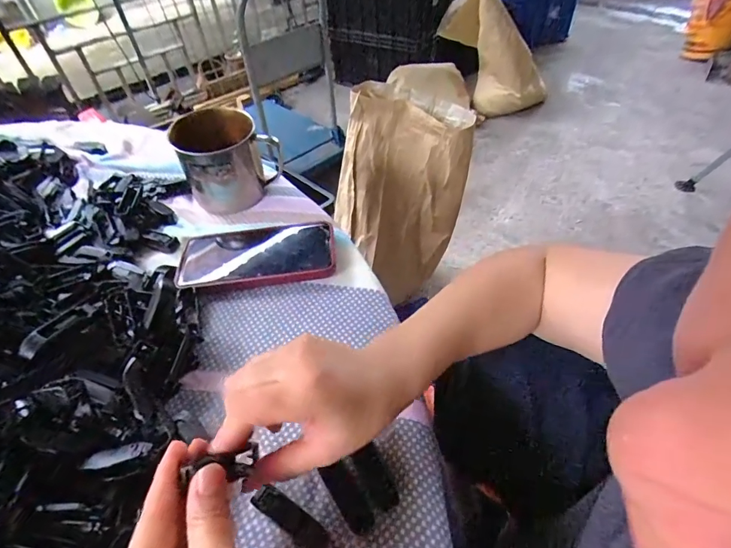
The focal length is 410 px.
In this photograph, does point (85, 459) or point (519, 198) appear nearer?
point (85, 459)

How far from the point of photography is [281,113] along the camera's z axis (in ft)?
7.17

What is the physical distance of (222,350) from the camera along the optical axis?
369 millimetres

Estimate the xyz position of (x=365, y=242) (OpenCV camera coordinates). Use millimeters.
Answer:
(0, -89, 1160)

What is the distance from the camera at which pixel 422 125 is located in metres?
0.95

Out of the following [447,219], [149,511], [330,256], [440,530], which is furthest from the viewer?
[447,219]

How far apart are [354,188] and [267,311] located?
78.9 centimetres

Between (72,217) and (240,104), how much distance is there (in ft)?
7.33

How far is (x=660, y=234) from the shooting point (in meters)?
1.62

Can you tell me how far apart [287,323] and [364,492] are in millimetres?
164

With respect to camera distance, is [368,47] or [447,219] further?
[368,47]

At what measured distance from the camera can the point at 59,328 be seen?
12.52 inches

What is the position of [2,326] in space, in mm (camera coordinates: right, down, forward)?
(-274, 39, 316)

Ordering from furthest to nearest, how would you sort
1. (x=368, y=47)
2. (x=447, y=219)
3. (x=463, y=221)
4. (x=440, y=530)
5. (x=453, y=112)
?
(x=368, y=47), (x=463, y=221), (x=447, y=219), (x=453, y=112), (x=440, y=530)

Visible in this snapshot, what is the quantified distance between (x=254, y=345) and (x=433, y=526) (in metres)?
0.20

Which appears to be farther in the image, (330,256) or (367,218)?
(367,218)

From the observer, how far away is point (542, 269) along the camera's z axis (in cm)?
35.7

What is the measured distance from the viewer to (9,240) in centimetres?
44.2

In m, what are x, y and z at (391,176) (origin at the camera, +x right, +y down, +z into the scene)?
(0.071, -0.259, 1.097)

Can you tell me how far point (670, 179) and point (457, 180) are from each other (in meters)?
1.39

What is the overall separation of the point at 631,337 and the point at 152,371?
0.35 meters

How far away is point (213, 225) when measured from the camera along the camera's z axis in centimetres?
48.8

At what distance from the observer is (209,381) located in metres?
0.35
